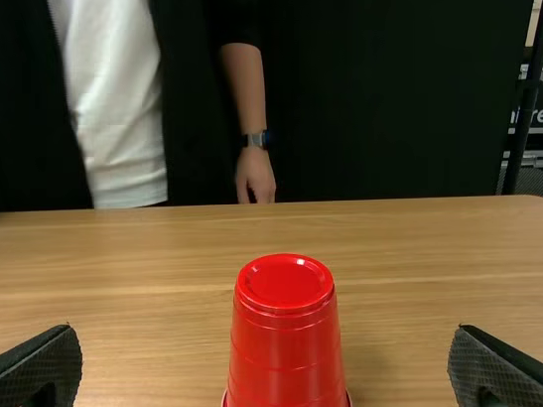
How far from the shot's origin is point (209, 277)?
0.450 m

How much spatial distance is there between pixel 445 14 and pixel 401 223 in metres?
0.492

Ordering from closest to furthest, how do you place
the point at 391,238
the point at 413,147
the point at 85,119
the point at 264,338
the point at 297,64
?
the point at 264,338, the point at 391,238, the point at 85,119, the point at 297,64, the point at 413,147

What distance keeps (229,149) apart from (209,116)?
0.075 meters

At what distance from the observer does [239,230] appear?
0.558 metres

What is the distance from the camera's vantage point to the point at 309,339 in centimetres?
22.1

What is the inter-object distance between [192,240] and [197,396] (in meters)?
0.261

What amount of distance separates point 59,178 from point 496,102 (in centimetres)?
90.2

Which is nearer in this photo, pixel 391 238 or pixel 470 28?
pixel 391 238

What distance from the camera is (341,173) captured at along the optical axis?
88.0 centimetres

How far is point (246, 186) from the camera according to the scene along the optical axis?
2.250ft

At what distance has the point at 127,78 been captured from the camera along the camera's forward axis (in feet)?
1.936

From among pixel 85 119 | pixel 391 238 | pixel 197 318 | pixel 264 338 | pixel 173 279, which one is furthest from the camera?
pixel 85 119

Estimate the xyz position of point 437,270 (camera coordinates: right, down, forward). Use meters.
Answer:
(0.192, 0.078, 0.450)

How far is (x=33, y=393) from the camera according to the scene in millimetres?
76

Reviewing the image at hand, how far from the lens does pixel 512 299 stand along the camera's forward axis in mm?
398

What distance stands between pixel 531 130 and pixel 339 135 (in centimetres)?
152.3

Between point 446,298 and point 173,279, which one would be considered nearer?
point 446,298

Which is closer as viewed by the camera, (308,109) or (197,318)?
(197,318)

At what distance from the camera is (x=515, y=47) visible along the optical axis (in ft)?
2.677

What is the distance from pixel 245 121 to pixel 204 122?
71 mm

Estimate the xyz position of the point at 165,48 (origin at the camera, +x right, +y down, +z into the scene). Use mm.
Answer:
(-162, -238, 583)

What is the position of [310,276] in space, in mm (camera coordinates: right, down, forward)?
(24, 46, 244)
